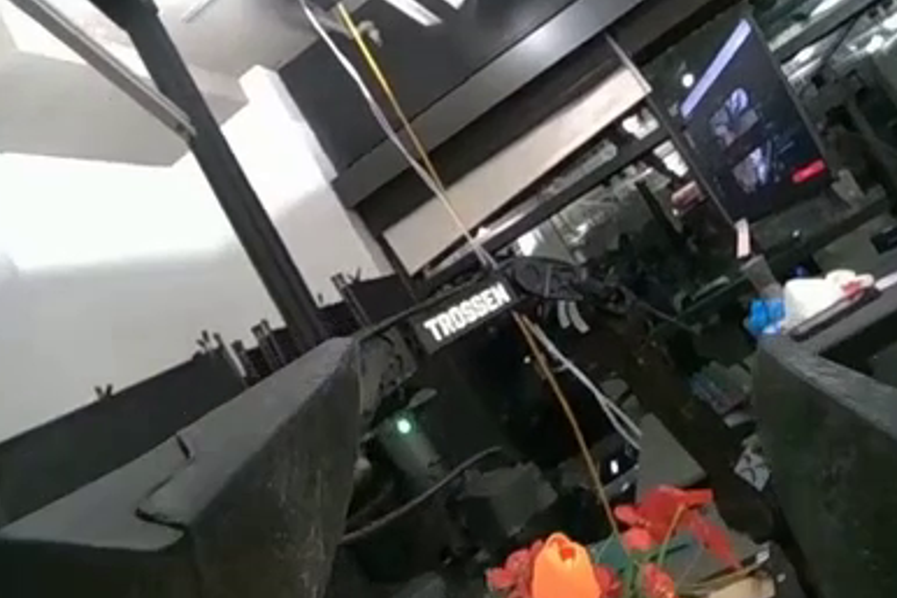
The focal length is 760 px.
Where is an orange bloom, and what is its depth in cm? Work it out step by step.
Pixel: (563, 578)
Edge pixels: (530, 580), (598, 580)
Size in the image = 598 - 530 = 68 px
True size ≈ 3.9 cm
Distance = focal length · true size / size in the image = 760 · 3.9 / 68 = 43.6 cm
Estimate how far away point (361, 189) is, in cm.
359.9
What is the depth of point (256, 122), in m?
3.577
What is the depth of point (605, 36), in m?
3.539
